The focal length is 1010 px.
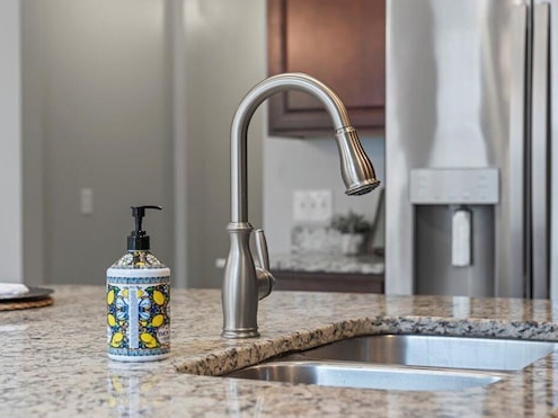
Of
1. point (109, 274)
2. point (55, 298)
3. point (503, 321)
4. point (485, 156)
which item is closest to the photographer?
point (109, 274)

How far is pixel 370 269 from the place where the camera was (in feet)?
11.2

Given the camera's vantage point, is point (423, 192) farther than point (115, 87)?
No

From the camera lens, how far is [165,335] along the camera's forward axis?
1.30m

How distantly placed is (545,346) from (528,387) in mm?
633

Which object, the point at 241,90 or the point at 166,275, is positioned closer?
the point at 166,275

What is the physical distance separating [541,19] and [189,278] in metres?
2.68

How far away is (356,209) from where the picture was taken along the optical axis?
4206mm

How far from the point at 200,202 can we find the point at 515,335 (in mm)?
3618

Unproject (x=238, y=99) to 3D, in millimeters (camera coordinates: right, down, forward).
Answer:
(-213, -575, 5286)

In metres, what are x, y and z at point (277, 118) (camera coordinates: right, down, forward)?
(0.00, -0.34, 3.78)

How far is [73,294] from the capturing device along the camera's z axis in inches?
92.7

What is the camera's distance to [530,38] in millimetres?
3110

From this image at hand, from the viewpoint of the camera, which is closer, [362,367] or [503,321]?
[362,367]

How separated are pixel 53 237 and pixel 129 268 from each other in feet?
10.1

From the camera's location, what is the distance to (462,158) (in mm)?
3167

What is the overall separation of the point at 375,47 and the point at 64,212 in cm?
158

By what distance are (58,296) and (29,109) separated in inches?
74.6

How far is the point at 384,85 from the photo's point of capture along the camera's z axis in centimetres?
358

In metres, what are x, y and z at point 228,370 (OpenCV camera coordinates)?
(-0.07, 0.22, 1.39)

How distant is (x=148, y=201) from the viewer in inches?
198

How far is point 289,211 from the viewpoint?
169 inches

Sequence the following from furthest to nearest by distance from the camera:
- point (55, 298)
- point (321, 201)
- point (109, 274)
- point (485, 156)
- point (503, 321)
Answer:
point (321, 201)
point (485, 156)
point (55, 298)
point (503, 321)
point (109, 274)
